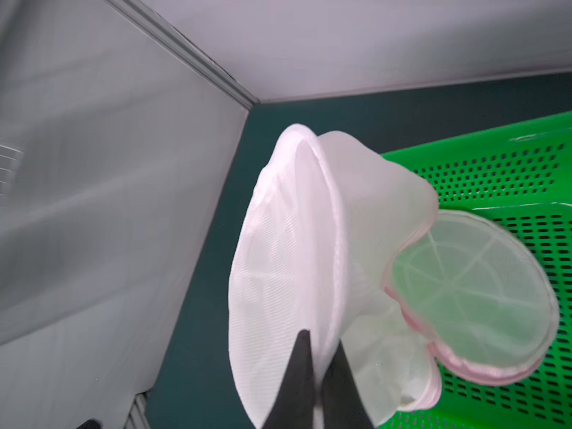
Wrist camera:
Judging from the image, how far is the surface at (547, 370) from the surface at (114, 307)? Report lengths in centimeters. The distance is about 69.8 cm.
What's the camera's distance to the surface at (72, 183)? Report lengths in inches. That's 18.8 in.
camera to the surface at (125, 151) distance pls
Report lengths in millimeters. I'd estimate 514 mm.
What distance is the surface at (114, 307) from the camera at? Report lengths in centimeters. 56.2 cm.
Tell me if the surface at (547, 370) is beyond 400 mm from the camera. no
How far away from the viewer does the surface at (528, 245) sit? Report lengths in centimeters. 21.7 cm.
